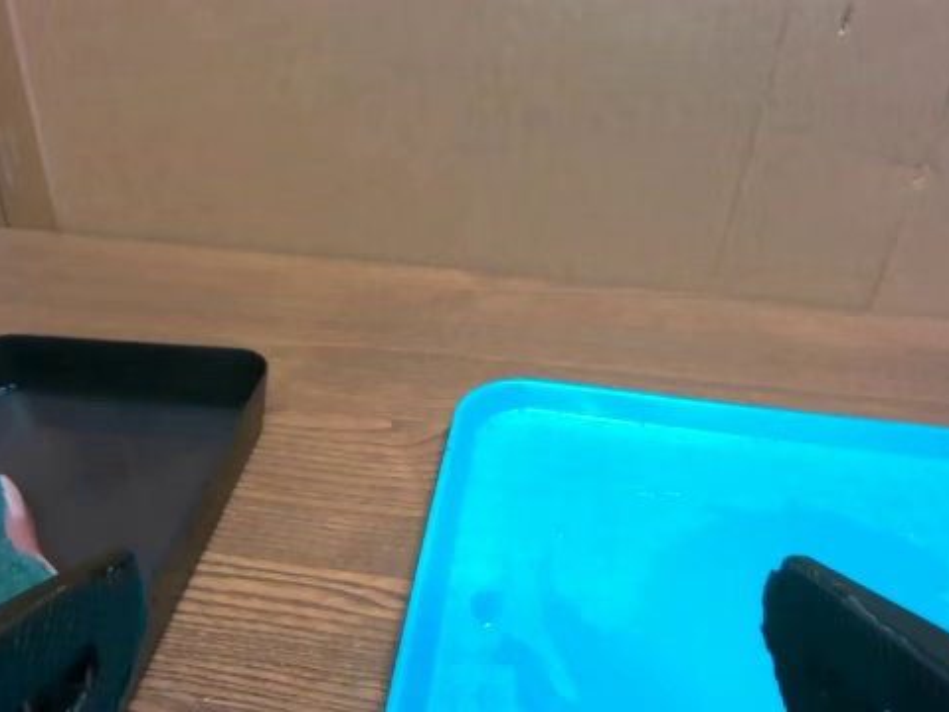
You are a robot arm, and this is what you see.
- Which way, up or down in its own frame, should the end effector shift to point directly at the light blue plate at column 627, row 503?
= down
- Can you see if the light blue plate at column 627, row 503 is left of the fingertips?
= No.
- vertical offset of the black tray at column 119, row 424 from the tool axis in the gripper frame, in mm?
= down by 131
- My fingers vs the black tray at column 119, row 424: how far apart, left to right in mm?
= left by 201
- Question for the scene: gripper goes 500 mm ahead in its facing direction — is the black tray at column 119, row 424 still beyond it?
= No.
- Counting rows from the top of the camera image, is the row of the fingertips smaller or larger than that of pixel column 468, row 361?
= Larger.
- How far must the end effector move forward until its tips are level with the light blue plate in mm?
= 211
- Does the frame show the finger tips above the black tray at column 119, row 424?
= No.
